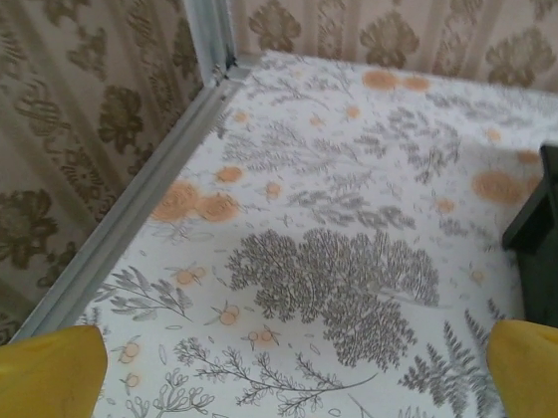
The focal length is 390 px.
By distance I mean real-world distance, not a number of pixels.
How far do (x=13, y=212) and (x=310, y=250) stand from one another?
9.08 inches

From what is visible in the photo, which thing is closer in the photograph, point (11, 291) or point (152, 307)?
point (152, 307)

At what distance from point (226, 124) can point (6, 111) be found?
0.19m

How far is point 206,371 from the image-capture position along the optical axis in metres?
0.25

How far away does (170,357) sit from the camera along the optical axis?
260 mm

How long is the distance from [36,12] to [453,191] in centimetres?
35.4

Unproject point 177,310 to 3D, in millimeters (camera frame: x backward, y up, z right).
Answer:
(-280, -72, -72)

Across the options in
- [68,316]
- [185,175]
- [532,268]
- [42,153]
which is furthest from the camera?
[185,175]

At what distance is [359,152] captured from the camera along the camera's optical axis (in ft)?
1.20

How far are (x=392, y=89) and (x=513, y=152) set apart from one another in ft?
0.47

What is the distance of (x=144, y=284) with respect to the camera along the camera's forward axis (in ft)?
0.97

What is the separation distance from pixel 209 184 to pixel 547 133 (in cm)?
32.9

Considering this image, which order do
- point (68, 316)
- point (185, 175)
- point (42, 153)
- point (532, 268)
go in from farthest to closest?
1. point (185, 175)
2. point (42, 153)
3. point (68, 316)
4. point (532, 268)

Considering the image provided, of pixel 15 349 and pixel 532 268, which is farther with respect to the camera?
pixel 532 268

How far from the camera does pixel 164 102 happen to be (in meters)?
0.46

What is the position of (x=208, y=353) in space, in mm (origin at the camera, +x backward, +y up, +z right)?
(-260, -96, -46)

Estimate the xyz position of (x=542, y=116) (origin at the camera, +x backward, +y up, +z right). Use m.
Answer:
(-0.382, 0.094, 0.268)

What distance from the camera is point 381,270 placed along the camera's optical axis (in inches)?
11.38

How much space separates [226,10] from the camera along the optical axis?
1.536 feet

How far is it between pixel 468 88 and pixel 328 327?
316 mm

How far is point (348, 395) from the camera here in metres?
0.24

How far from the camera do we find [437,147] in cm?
36.3

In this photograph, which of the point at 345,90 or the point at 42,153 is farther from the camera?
the point at 345,90
